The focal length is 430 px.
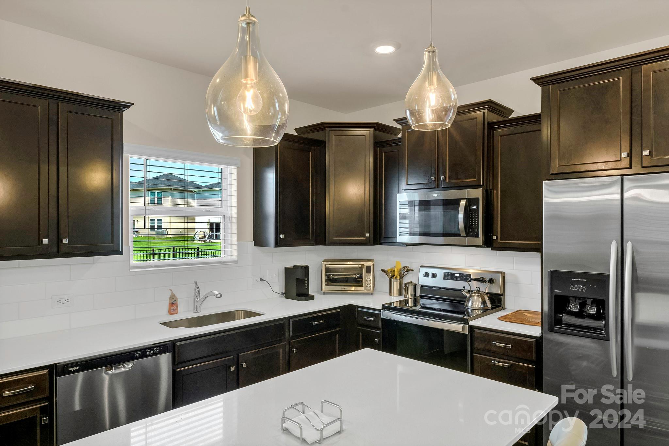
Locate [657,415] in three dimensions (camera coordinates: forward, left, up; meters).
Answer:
(2.21, -1.67, -0.99)

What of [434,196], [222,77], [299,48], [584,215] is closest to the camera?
[222,77]

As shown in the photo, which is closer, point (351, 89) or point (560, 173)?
point (560, 173)

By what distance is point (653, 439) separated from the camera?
2.23m

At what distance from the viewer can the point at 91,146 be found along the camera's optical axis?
2.59 metres

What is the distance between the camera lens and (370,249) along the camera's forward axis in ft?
14.9

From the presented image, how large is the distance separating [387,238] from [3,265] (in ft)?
9.36

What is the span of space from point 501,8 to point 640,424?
2.37 meters

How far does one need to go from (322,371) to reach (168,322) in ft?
5.31

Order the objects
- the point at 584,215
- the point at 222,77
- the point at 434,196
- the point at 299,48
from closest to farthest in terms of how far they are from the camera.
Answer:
the point at 222,77 → the point at 584,215 → the point at 299,48 → the point at 434,196

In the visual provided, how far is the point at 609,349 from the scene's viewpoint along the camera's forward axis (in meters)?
2.36

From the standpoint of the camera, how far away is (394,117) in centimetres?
428

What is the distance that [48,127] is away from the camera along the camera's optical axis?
242cm

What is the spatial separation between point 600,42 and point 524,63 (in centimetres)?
51

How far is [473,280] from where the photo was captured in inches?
140

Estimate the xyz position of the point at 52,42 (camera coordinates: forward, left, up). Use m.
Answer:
(2.75, 1.81, 1.16)

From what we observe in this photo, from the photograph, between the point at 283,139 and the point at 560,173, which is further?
the point at 283,139

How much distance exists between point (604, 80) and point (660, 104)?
0.33m

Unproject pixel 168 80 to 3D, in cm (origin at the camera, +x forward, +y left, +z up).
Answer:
(331, 128, 110)

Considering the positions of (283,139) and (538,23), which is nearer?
(538,23)

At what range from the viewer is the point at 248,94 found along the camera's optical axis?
120 cm

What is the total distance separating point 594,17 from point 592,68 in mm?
306

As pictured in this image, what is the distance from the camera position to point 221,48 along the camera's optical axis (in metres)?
2.96
